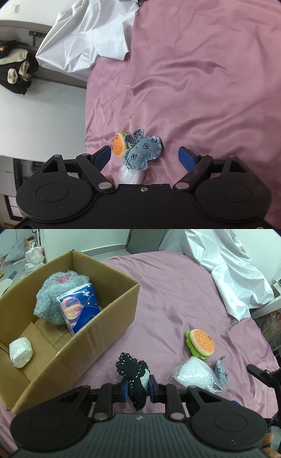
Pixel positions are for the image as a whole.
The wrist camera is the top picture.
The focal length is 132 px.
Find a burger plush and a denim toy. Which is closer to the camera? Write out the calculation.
Burger plush: pixel (119, 144), depth ~ 23.5 cm
Denim toy: pixel (143, 152), depth ~ 18.1 cm
Compare the depths: 18.1 < 23.5
Answer: denim toy
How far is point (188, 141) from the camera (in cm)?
15.1
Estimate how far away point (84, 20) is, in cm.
47.3
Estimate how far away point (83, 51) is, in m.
0.513
